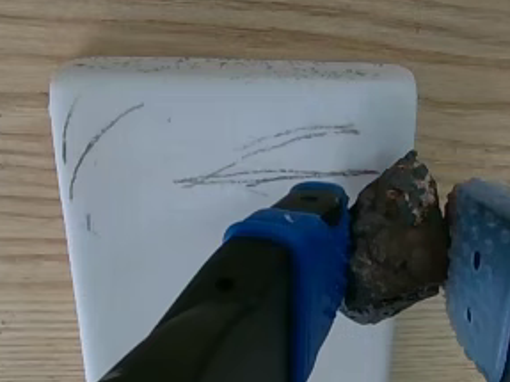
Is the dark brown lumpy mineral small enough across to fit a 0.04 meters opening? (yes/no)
yes
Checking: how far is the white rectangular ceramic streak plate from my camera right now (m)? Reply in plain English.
From the lens, the white rectangular ceramic streak plate is about 0.122 meters away.
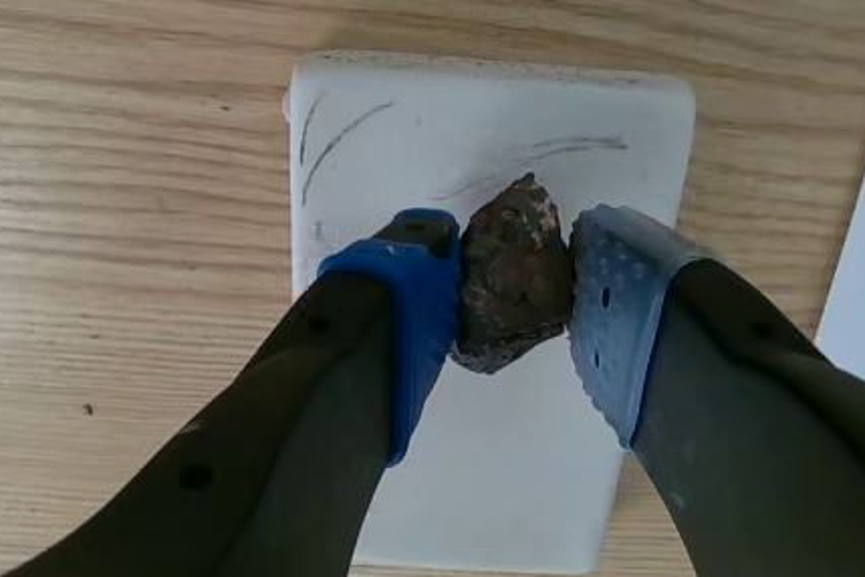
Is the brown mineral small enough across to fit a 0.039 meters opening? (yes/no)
yes
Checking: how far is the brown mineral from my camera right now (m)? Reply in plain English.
From the lens, the brown mineral is about 0.134 meters away.
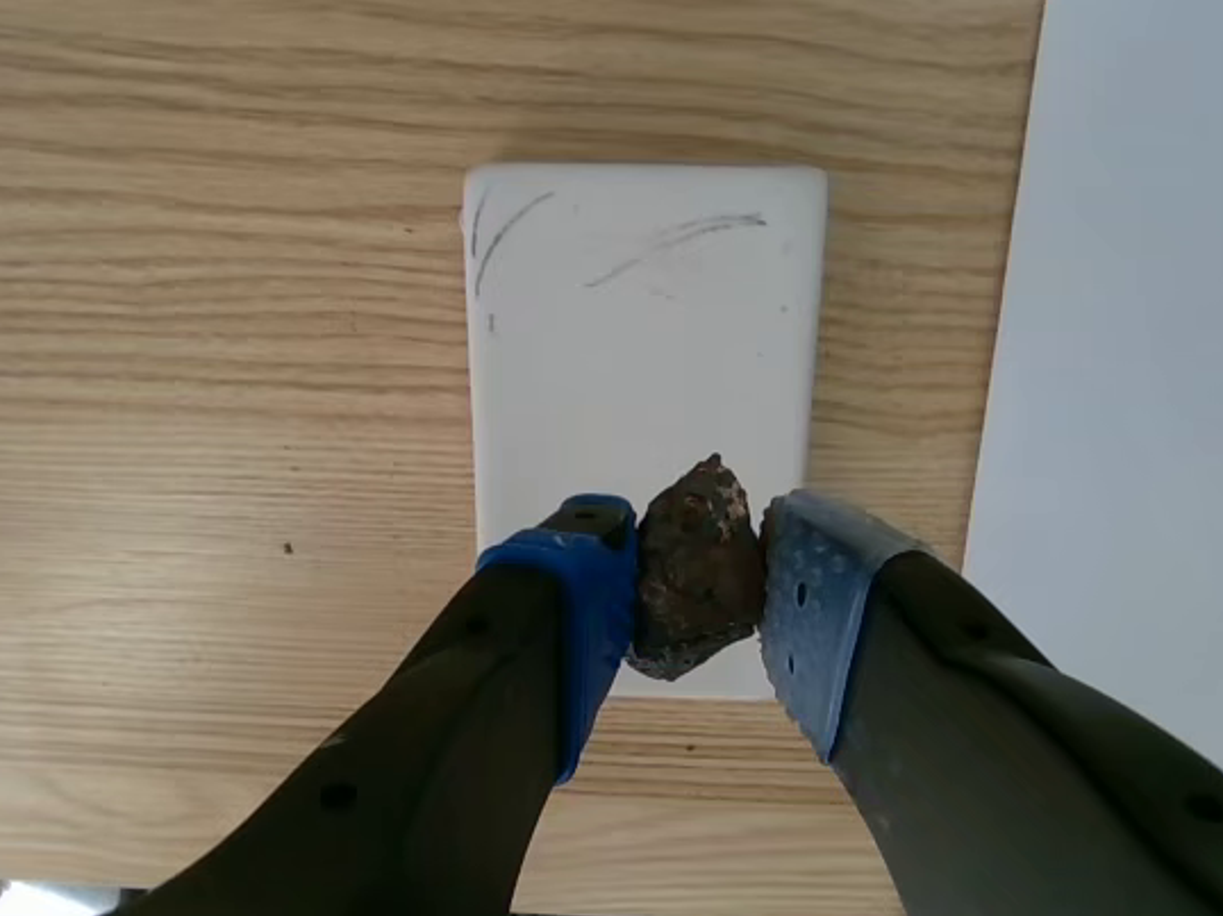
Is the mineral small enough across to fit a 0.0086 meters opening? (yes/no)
no
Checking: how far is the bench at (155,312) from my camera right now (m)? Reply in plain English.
From the lens, the bench is about 0.170 meters away.
